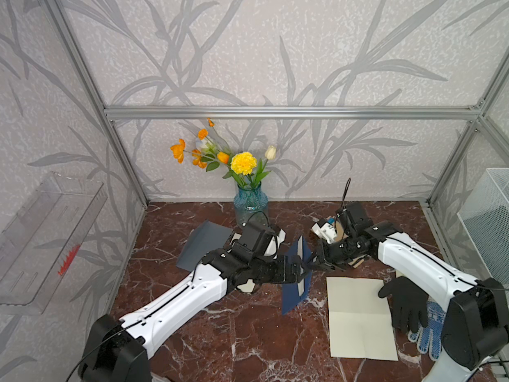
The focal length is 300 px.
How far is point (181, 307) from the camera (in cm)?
48.8
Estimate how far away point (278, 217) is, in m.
1.182
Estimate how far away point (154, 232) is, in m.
1.134
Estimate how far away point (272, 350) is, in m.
0.863
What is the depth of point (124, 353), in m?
0.410
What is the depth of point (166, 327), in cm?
46.9
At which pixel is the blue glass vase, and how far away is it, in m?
(251, 206), 1.047 m
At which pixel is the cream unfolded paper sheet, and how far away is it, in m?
(363, 333), 0.887 m
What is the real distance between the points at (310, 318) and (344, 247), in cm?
29.9
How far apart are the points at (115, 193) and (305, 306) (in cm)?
76.7
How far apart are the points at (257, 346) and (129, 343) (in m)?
0.481
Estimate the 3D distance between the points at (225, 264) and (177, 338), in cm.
44.0
